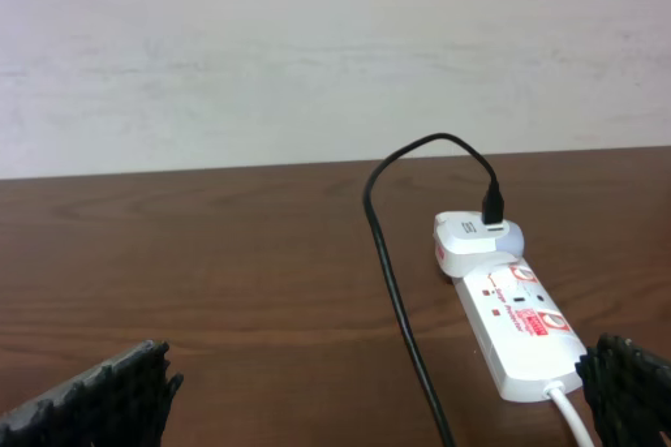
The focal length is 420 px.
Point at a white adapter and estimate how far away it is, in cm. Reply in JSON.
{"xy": [532, 346], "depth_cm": 28.0}
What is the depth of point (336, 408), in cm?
27.1
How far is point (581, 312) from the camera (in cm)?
34.1
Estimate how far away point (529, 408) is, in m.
0.268
